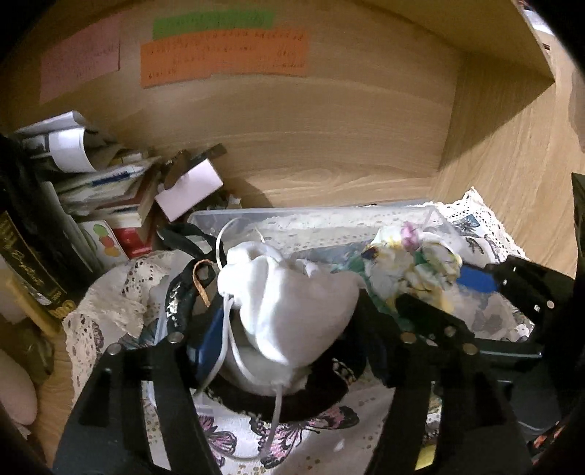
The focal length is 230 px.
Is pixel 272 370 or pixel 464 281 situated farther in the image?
pixel 464 281

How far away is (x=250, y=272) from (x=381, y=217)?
26.2cm

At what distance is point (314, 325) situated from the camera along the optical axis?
8.9cm

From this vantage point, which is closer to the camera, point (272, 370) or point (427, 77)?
point (272, 370)

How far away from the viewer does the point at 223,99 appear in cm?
23.0

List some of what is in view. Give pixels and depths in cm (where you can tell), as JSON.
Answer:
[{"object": "white drawstring pouch", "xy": [293, 303], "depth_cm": 9.0}, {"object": "clear plastic bin", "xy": [311, 214]}]

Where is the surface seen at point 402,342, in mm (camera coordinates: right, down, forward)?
(42, 41, 72)

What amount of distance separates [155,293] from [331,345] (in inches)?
6.78

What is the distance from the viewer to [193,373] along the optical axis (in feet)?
0.22

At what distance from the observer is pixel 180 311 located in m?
0.10

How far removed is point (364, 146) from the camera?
1.077 ft

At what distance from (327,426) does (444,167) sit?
0.49 meters

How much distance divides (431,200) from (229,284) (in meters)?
0.48

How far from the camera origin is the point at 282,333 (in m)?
0.09

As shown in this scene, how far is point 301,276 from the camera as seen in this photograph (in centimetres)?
10.1

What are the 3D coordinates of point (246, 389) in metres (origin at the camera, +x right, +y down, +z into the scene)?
(-0.019, 0.063, 0.076)

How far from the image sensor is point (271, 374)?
80 millimetres

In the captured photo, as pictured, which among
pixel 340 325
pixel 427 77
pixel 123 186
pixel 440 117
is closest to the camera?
pixel 340 325
